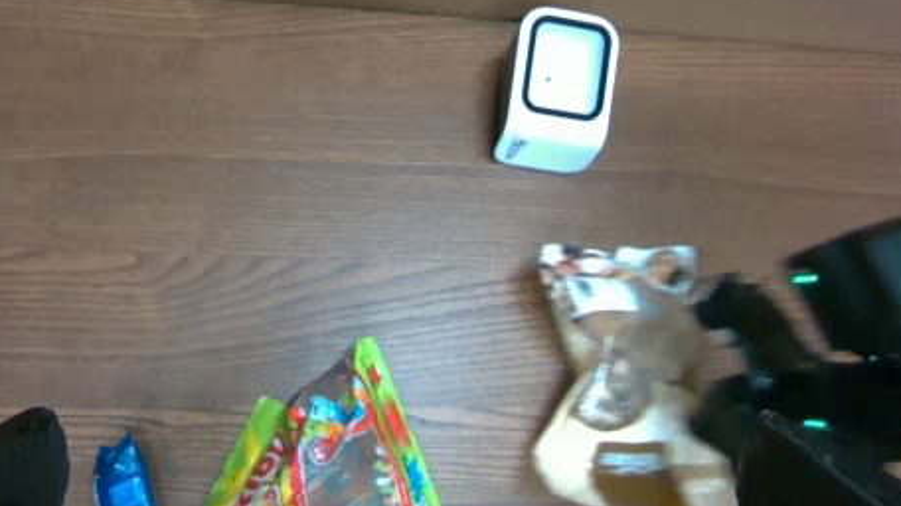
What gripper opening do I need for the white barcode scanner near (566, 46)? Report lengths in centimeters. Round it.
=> 9 cm
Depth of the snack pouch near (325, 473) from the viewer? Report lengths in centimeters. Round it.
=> 44 cm
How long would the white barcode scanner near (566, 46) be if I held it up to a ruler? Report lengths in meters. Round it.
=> 0.14 m
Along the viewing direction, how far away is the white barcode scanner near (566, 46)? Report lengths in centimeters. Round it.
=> 55 cm
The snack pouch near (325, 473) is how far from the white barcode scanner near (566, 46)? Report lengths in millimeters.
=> 393 mm
